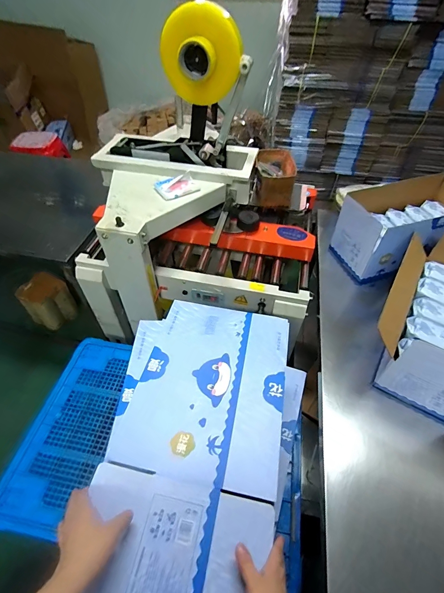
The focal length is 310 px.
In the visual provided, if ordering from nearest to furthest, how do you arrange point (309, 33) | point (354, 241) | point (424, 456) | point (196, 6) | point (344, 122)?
point (424, 456)
point (196, 6)
point (354, 241)
point (309, 33)
point (344, 122)

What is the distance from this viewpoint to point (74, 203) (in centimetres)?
147.3

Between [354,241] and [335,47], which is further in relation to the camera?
[335,47]

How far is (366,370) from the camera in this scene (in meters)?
0.87

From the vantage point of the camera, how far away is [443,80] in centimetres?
207.2

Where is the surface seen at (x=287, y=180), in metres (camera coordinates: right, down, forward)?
(0.223, -0.395, 1.050)

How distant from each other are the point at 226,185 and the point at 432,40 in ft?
6.25

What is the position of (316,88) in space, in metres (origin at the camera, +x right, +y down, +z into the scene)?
(0.619, -1.358, 2.013)

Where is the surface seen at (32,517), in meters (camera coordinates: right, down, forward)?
(-0.526, 0.614, 0.855)

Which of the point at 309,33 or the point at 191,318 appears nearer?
the point at 191,318

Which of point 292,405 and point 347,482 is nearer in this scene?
point 347,482

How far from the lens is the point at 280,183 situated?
1061 millimetres

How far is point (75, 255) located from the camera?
118.2 cm

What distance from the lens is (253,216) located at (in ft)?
3.58

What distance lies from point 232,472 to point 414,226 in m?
0.88

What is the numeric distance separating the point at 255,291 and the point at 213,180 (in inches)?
15.80

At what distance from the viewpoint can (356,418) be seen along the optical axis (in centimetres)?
75.7

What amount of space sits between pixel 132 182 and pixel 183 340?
2.072ft

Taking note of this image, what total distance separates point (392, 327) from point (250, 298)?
45.2cm

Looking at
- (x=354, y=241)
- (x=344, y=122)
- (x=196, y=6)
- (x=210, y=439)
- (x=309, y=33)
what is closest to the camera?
(x=210, y=439)

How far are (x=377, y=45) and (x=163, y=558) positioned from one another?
2589 millimetres

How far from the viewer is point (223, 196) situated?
108.8 cm

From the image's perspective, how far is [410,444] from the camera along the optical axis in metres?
0.73
